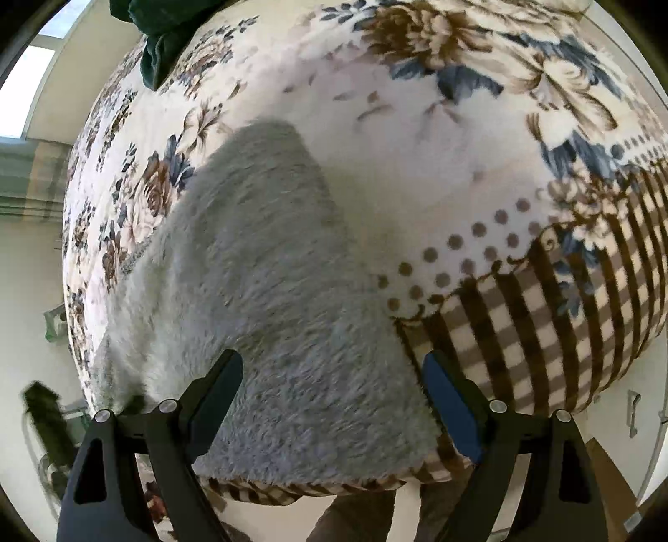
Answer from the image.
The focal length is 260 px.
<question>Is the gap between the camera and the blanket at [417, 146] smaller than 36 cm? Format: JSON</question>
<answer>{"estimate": true}</answer>
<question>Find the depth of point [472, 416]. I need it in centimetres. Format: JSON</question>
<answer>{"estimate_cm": 6.5}</answer>
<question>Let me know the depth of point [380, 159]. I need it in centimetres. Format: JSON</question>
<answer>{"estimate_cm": 20.3}</answer>
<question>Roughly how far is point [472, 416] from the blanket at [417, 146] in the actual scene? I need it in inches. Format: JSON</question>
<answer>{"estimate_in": 8.2}</answer>
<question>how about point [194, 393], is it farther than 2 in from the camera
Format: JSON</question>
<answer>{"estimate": true}</answer>
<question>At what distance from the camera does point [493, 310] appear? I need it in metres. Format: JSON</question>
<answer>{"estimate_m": 0.169}</answer>
